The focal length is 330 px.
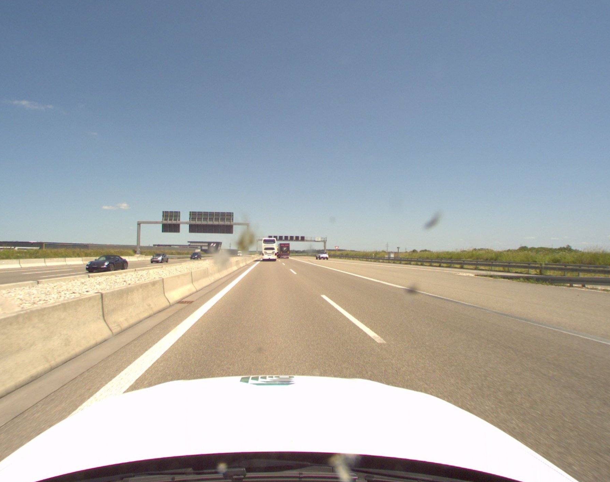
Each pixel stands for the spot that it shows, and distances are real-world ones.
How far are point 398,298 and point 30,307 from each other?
10.0 m

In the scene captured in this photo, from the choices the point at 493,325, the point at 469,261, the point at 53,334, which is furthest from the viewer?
the point at 469,261

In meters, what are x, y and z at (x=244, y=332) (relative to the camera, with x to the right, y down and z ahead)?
(-1.21, 1.75, 6.28)

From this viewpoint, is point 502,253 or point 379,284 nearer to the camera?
point 379,284

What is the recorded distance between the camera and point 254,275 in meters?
22.9

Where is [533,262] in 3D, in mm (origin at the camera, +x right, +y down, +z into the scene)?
(19973, 1932, 32447)

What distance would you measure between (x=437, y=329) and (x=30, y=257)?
4201 cm

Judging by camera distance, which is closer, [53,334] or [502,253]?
[53,334]

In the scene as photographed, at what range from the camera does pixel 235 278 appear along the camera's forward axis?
1958cm

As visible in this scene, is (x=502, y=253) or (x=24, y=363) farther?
(x=502, y=253)

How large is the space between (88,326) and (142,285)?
255 centimetres

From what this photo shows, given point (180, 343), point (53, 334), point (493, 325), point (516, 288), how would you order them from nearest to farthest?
point (53, 334) < point (180, 343) < point (493, 325) < point (516, 288)

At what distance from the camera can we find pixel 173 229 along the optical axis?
63.4 m

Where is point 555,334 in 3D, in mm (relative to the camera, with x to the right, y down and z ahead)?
(4463, 1684, 6630)

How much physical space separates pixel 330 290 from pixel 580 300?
7.80 m

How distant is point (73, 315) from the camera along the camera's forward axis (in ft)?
15.5

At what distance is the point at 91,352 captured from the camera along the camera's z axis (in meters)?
4.83

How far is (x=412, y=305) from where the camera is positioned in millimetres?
9923

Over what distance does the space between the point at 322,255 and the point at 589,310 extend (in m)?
57.7

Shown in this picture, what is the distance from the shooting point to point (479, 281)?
60.2 ft

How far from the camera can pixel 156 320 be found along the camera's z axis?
7.13 metres

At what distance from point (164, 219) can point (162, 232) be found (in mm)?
2635

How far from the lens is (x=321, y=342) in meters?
5.73
